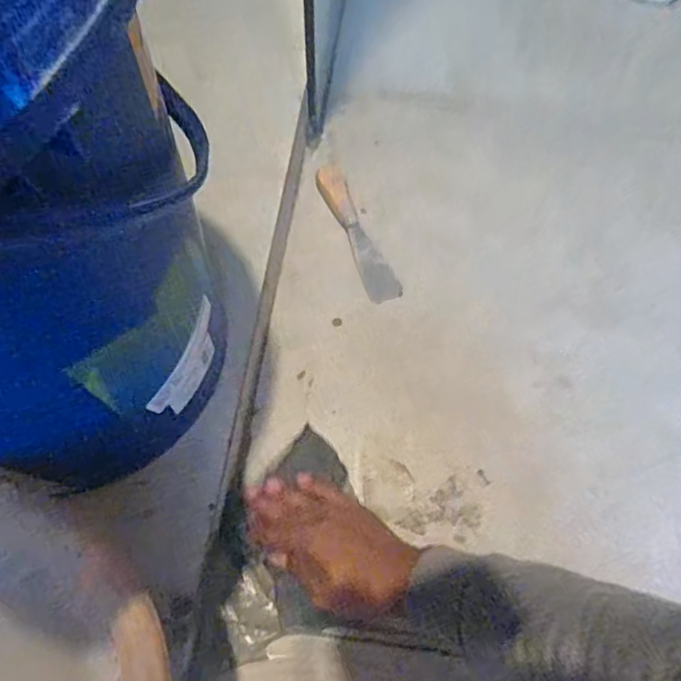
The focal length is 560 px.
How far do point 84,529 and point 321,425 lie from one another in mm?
223

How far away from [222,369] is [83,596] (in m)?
0.20

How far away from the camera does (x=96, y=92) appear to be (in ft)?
0.99

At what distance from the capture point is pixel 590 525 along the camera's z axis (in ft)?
1.68

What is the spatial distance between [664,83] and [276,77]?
1.464ft

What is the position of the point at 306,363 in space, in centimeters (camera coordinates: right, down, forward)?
(-3.4, 2.3, 56.1)

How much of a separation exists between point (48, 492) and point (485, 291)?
0.43m

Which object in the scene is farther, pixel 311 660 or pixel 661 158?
pixel 661 158

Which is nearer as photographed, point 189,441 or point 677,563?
point 189,441

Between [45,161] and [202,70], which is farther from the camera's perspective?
[202,70]

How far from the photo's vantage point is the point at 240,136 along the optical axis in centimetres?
68.1

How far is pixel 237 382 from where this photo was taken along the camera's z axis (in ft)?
1.63

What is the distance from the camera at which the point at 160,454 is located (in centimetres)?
43.4

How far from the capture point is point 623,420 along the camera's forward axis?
1.836 feet

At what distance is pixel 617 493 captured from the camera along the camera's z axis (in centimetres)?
52.4

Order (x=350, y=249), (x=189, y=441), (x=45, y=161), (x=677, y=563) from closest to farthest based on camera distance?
(x=45, y=161) < (x=189, y=441) < (x=677, y=563) < (x=350, y=249)

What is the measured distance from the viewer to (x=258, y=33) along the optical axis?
0.65 metres

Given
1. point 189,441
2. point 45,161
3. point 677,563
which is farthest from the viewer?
point 677,563

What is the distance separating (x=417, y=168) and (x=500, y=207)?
10.9 centimetres

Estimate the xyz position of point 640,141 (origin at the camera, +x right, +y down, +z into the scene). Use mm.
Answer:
(364, -242, 685)

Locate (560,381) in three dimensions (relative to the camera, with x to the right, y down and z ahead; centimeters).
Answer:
(22.2, 4.2, 56.8)

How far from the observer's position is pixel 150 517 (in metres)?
0.41

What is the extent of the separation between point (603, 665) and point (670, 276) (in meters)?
0.47
